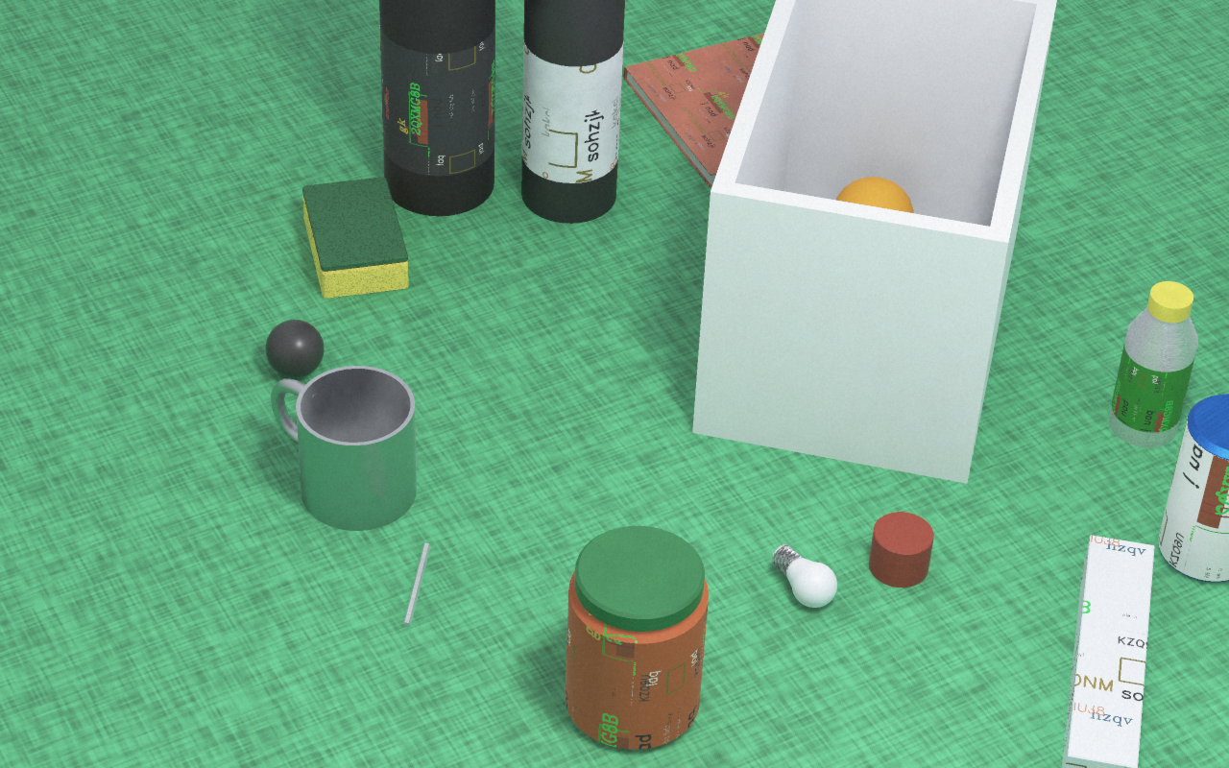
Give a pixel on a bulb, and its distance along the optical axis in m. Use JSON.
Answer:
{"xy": [806, 577], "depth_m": 1.795}

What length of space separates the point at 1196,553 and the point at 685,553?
38.4cm

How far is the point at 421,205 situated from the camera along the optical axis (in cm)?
210.9

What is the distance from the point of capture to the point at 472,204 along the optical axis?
2.120 m

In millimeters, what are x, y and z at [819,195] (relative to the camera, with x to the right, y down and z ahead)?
(163, -150, 2133)

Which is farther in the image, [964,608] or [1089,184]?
[1089,184]

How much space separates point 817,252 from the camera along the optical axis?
71.01 inches

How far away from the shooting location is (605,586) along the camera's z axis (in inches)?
64.89

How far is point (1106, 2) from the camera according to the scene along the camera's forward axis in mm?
2374

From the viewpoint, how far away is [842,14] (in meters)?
2.018

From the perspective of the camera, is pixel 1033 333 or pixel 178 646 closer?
pixel 178 646

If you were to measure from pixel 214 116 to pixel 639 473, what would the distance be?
21.16 inches

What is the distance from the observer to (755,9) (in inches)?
92.40

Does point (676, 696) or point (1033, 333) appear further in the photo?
point (1033, 333)

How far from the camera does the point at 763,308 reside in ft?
6.058

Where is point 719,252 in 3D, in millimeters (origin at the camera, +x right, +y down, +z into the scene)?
(71, -90, 1823)

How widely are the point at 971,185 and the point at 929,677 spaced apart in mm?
481

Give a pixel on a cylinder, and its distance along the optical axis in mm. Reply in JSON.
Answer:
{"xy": [901, 549], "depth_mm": 1810}

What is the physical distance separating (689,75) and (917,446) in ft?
1.598
